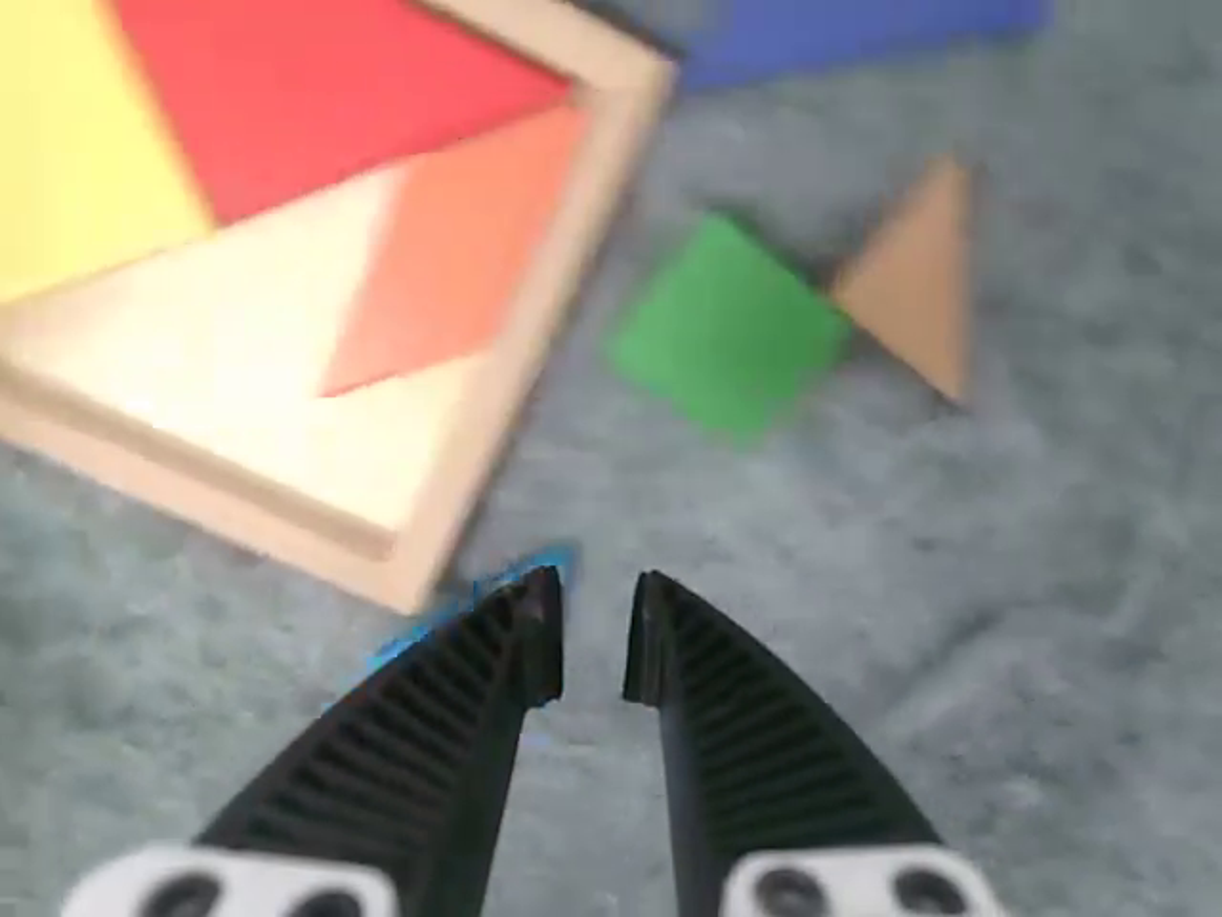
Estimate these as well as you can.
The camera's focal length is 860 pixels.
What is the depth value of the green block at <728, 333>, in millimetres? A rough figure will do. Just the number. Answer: 167
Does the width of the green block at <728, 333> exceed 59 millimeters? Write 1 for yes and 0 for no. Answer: 0
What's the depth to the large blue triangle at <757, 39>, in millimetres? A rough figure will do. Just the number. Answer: 153
